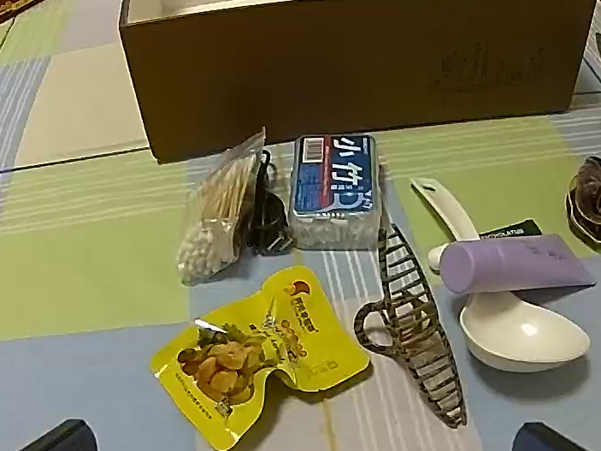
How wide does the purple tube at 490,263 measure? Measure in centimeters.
approximately 2.9 cm

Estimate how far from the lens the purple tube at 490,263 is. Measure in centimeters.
approximately 32.8 cm

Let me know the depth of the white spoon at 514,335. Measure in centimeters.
approximately 33.9 cm

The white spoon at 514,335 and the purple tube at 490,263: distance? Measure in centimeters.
approximately 4.5 cm

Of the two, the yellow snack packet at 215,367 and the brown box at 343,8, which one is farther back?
the brown box

